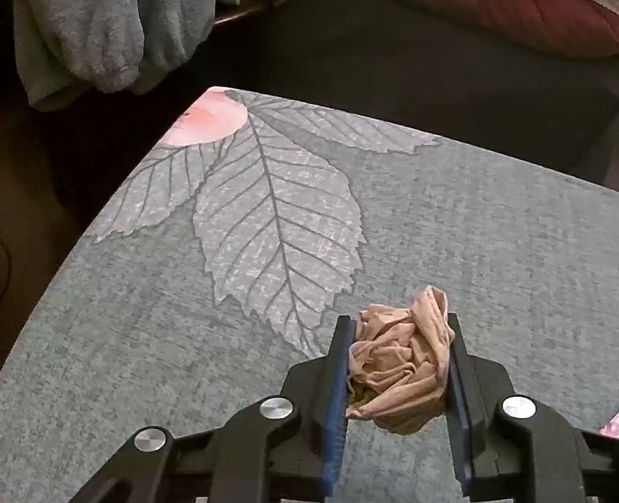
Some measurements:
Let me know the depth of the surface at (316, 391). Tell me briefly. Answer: Maybe 0.086m.
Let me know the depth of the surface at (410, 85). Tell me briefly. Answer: Maybe 0.538m.
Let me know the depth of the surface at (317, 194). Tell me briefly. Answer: Maybe 0.243m.
